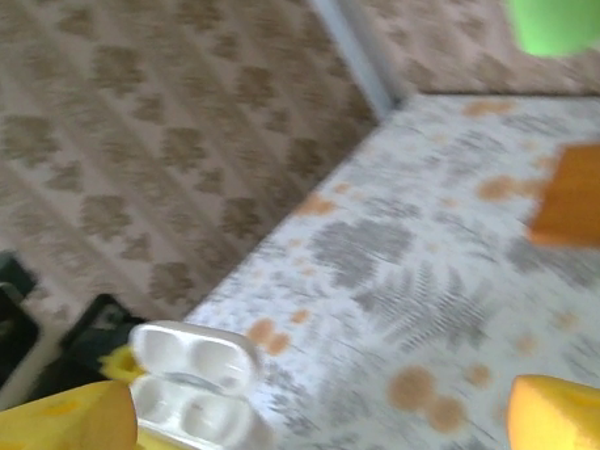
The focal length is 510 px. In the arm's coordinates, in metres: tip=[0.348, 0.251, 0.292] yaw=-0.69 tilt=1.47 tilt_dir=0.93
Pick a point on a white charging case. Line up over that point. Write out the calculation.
White charging case: at (190, 399)
Where the gripper would land: below the picture
Offset right in the picture ≈ -0.082 m
Offset up in the picture ≈ 0.067 m
Picture right, in the arm's axes = (cos(yaw), sin(yaw)) = (cos(-0.69), sin(-0.69)) = (0.771, -0.637)
Picture up, in the arm's axes = (-sin(yaw), cos(yaw)) = (0.637, 0.771)
Move = offset right × picture right + offset up × picture up = -0.082 × (0.771, -0.637) + 0.067 × (0.637, 0.771) = (-0.021, 0.104) m
New position = tip + move = (0.348, 0.251) + (-0.021, 0.104) = (0.327, 0.355) m
Length of the move = √((-0.021)² + 0.104²) = 0.106 m
Lined up to begin with (within 0.02 m)? 0.106 ≥ 0.02, so no
